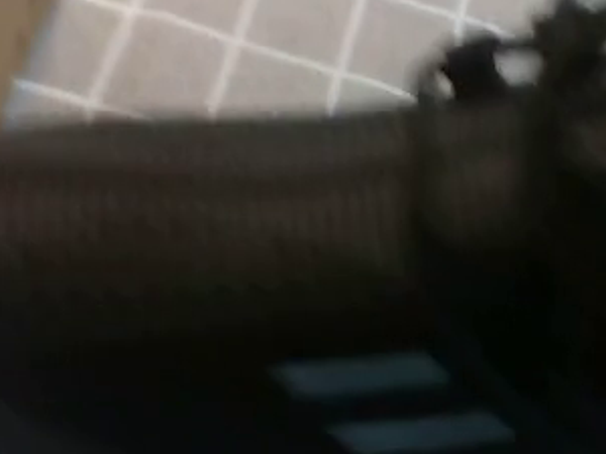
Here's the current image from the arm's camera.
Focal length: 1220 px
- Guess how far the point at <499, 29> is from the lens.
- 489 mm.
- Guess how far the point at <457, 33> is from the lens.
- 483 mm.
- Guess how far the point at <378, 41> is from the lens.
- 473 mm.
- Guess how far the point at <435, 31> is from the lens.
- 481 mm.
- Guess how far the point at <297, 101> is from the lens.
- 448 mm.
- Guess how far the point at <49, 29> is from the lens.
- 445 mm.
